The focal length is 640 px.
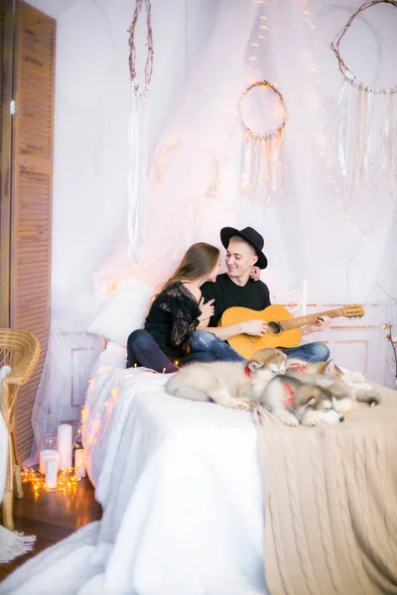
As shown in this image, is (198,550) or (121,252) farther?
(121,252)

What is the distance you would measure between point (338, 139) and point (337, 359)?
4.79 ft

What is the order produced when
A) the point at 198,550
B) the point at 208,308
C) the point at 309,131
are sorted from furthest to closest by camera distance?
the point at 309,131 > the point at 208,308 > the point at 198,550

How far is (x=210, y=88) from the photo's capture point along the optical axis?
3.95 meters

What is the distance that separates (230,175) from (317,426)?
2242 millimetres

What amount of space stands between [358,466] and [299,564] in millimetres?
373

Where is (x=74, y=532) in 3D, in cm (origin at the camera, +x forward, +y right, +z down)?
(260, -50, 96)

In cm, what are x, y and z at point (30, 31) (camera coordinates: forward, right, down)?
(330, -87, -138)

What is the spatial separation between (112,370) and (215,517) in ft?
4.28

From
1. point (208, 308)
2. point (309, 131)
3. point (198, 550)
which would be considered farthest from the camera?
point (309, 131)

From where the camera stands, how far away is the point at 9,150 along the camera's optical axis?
10.5 feet

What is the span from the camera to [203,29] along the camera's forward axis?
3889 mm

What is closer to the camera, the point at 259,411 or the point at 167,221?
the point at 259,411

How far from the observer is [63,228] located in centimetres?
370

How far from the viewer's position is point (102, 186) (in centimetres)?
376

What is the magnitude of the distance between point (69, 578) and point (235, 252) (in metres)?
2.11

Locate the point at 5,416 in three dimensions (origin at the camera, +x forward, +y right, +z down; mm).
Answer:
(2609, -789, 484)

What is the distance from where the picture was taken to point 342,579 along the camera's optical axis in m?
2.02

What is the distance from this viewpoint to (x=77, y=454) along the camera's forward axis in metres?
3.31

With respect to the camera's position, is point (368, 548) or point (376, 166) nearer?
point (368, 548)

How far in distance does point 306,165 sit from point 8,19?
1.99 meters

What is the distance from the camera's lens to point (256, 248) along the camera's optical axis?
3791 millimetres

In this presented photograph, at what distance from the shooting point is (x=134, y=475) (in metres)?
2.33
